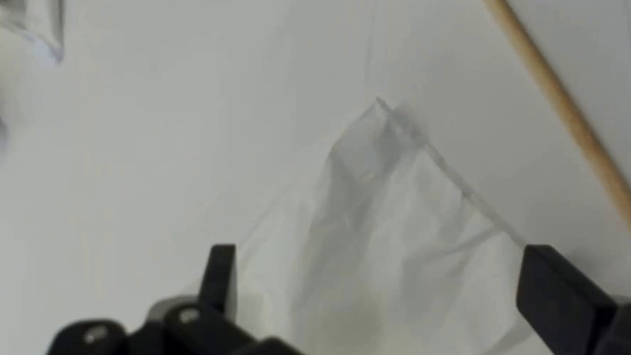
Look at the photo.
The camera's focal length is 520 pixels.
Say the depth of the point at <337, 251>. Report lengths in mm. Reply in plain English. It's 208 millimeters away.
How far is the point at <337, 251> to the point at <617, 148>? Report lengths in mm. Reply in plain English. roughly 100 millimeters
Am I right that the point at <617, 148> is closer to the camera than the point at <62, 254>, or not? yes
the camera and the point at <439, 306> more than 400 millimeters apart? no
the depth at the point at <356, 112>? Report lengths in mm. Reply in plain English. 206 millimeters, roughly.
Next, the distance between the point at <356, 112> and the point at <85, 151>. Report lengths in mm. Reply in plain English. Roughly 156 millimeters in a straight line.
Quick check: how far is the point at <58, 290> from the point at <62, 254>? Report lengths in mm. Reply in plain English. Just about 21 millimeters.
Checking: how far is the point at <85, 151> from my camera right now? Report lengths in mm. Reply in plain English. Its depth is about 274 millimeters.
